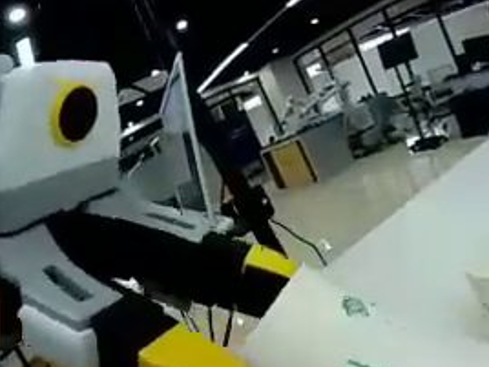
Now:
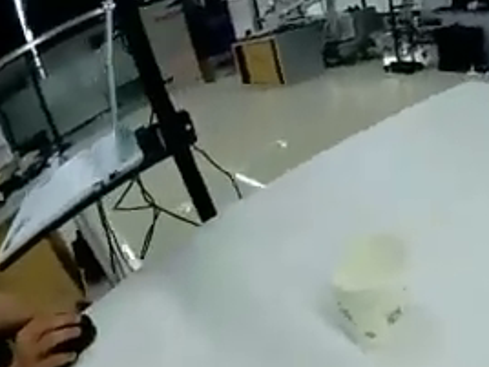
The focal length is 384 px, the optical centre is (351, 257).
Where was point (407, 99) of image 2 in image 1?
[441, 171]
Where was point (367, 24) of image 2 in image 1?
[384, 109]
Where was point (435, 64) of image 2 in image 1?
[457, 134]
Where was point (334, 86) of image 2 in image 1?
[368, 174]
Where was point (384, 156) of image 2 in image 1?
[458, 200]
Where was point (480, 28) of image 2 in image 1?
out of view
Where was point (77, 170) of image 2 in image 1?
hidden
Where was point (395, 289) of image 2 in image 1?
out of view
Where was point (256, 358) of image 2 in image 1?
out of view
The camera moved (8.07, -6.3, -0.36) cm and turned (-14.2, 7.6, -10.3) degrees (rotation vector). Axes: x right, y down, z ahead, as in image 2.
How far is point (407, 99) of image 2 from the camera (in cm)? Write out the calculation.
Same point in image 1: (441, 171)
Lens distortion: too large to triangulate
Depth ≈ 307.5 cm
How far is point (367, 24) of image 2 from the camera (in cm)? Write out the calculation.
Same point in image 1: (384, 109)
Lens distortion: too large to triangulate
Depth ≈ 446.0 cm
